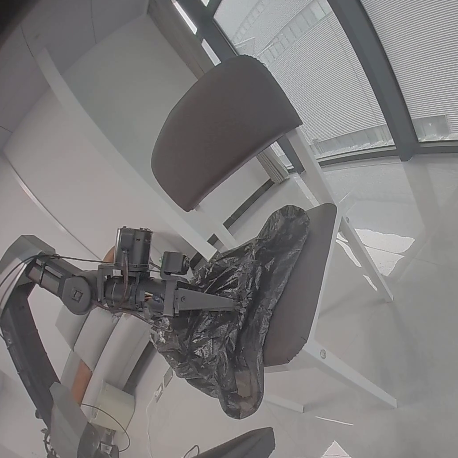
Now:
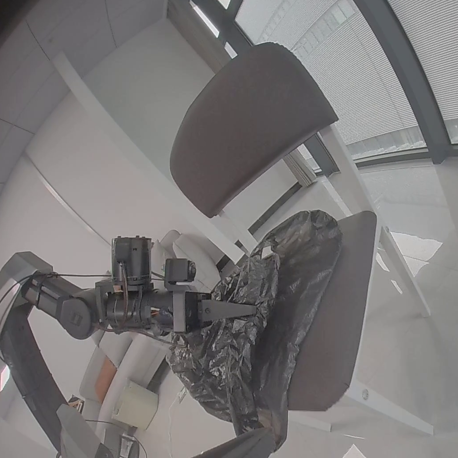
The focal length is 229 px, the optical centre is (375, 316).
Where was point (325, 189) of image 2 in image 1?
[297, 185]
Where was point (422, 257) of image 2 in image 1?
[385, 248]
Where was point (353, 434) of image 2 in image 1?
[324, 415]
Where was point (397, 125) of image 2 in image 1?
[371, 123]
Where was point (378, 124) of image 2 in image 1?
[350, 122]
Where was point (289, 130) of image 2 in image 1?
[260, 133]
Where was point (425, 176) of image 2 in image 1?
[392, 173]
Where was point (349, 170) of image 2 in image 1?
[313, 169]
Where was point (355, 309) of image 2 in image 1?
[313, 282]
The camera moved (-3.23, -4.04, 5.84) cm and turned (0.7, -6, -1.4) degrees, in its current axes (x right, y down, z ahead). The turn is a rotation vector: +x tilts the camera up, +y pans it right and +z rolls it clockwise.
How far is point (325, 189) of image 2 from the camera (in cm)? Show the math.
Match in image 1: (297, 185)
Lens distortion: too large to triangulate
Depth ≈ 200.4 cm
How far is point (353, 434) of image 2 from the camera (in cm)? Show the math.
Match in image 1: (324, 415)
Lens distortion: too large to triangulate
Depth ≈ 64.2 cm
